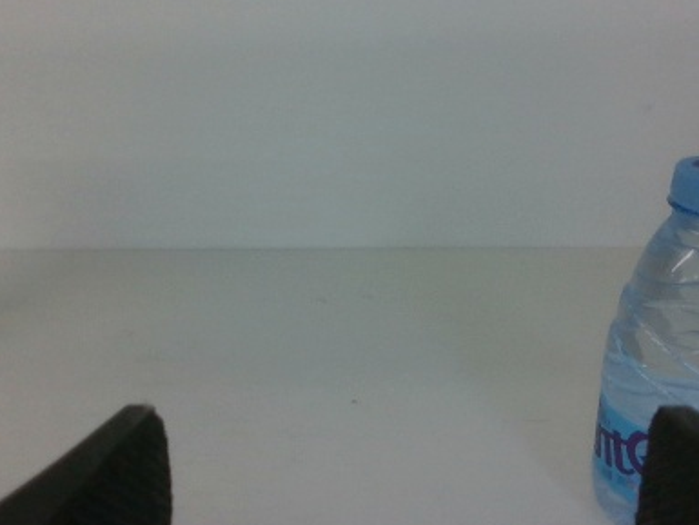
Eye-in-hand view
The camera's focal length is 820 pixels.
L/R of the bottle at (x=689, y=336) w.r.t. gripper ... Right
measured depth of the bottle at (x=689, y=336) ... 31.5 cm
